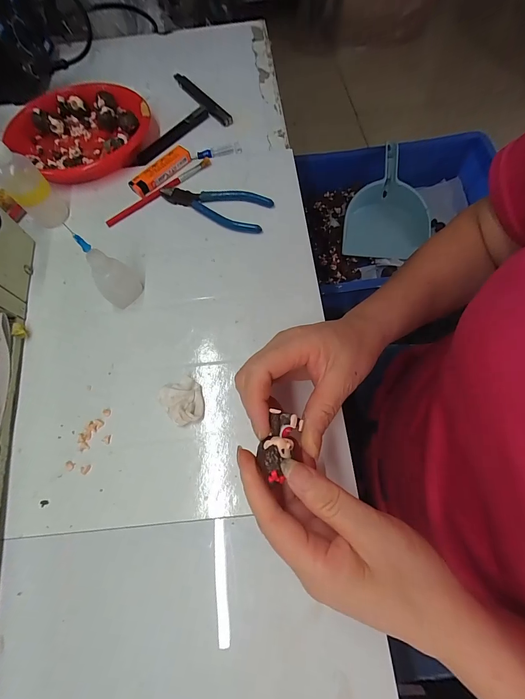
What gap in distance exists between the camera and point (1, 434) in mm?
273

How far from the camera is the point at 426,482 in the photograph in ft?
0.830

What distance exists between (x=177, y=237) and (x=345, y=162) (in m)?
0.591

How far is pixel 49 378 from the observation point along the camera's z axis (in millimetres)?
304

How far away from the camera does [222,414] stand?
28.5 cm

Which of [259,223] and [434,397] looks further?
[259,223]

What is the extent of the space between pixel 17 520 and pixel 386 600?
0.277 m

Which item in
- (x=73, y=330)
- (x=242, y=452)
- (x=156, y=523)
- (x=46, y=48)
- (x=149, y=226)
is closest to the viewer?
(x=242, y=452)

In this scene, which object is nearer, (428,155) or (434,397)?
(434,397)

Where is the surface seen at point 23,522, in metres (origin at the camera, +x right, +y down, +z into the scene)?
(-0.192, 0.138, 0.261)

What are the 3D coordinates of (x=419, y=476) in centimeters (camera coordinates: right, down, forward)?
(12.7, 10.3, 26.4)

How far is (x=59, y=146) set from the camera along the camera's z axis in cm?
40.3

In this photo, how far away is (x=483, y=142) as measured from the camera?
30.30 inches

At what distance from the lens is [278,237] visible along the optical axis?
348 millimetres

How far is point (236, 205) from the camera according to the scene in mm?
359

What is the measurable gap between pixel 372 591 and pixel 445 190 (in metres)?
0.916

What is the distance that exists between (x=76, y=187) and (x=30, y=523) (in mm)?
351

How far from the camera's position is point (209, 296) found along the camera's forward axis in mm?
327

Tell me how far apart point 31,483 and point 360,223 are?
802mm

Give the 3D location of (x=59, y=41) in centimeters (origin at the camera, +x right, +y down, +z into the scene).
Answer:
(-30.3, -45.9, 47.6)

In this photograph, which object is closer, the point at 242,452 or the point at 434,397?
the point at 242,452

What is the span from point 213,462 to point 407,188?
2.512ft

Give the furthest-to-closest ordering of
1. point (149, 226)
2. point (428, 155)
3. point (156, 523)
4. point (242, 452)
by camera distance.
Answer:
point (428, 155) → point (149, 226) → point (156, 523) → point (242, 452)
